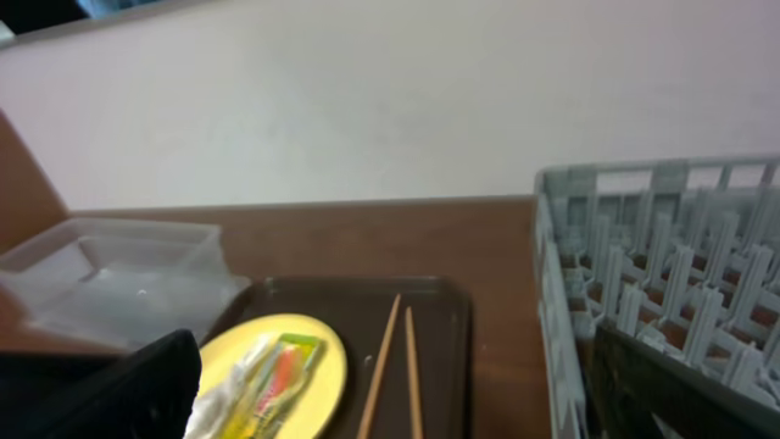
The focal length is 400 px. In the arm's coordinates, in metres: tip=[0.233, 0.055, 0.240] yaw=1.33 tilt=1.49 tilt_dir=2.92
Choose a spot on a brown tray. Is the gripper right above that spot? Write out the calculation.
Brown tray: pixel (350, 303)
Where the gripper would land: below the picture
Offset right in the picture: about -0.096 m
Offset up in the picture: about 0.305 m
Picture right, in the arm's axes = (cos(yaw), sin(yaw)) = (cos(1.33), sin(1.33)) = (0.238, 0.971)
Picture up, in the arm's axes = (-sin(yaw), cos(yaw)) = (-0.971, 0.238)
Move = offset right * picture right + offset up * picture up = -0.096 * (0.238, 0.971) + 0.305 * (-0.971, 0.238) = (-0.319, -0.021) m
New position = tip + move = (0.233, 0.055) + (-0.319, -0.021) = (-0.086, 0.034) m
Length of the move = sqrt((-0.319)^2 + (-0.021)^2) = 0.320 m
Lined up (within 0.02 m)? 0.320 >= 0.02, so no
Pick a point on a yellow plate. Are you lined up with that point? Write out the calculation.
Yellow plate: pixel (228, 346)
Where the gripper would land: below the picture
Offset right in the picture: about -0.228 m
Offset up in the picture: about 0.247 m
Picture right, in the arm's axes = (cos(yaw), sin(yaw)) = (cos(1.33), sin(1.33)) = (0.238, 0.971)
Picture up, in the arm's axes = (-sin(yaw), cos(yaw)) = (-0.971, 0.238)
Move = offset right * picture right + offset up * picture up = -0.228 * (0.238, 0.971) + 0.247 * (-0.971, 0.238) = (-0.294, -0.163) m
New position = tip + move = (0.233, 0.055) + (-0.294, -0.163) = (-0.061, -0.108) m
Length of the move = sqrt((-0.294)^2 + (-0.163)^2) = 0.336 m
Lined up (within 0.02 m)? 0.336 >= 0.02, so no
